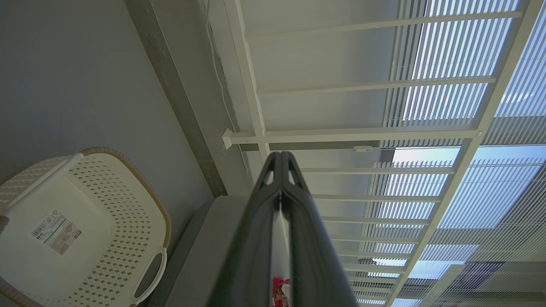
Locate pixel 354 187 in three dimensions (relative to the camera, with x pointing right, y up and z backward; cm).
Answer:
(44.6, -22.4, -114.3)

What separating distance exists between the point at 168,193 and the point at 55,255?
0.314 metres

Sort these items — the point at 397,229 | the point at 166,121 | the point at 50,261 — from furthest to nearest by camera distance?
the point at 397,229 > the point at 166,121 > the point at 50,261

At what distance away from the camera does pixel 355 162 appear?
1116 mm

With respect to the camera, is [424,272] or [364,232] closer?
[364,232]

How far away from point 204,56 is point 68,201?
23.78 inches

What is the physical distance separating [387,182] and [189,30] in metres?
1.082

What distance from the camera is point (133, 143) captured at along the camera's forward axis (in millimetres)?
538

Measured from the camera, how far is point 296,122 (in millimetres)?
1092

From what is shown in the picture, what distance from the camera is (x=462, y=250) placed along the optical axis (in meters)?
1.377

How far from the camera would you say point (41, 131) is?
1.138 ft

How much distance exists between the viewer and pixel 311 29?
0.603 m

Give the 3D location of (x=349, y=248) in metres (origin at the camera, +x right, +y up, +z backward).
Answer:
(0.535, -0.710, -1.447)

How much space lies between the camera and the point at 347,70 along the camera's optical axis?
0.895 metres

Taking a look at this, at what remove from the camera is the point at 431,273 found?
160.1cm

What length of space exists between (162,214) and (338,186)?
3.030 ft

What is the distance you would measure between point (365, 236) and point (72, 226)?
1436 mm

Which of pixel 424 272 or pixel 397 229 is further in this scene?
pixel 424 272

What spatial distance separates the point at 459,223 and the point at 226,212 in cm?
143.1

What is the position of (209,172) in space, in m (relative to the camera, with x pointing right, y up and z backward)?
(-0.257, -0.104, -0.849)

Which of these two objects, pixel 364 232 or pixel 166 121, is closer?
pixel 166 121

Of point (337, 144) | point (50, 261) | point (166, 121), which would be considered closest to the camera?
point (50, 261)

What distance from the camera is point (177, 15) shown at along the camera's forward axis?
0.613 metres
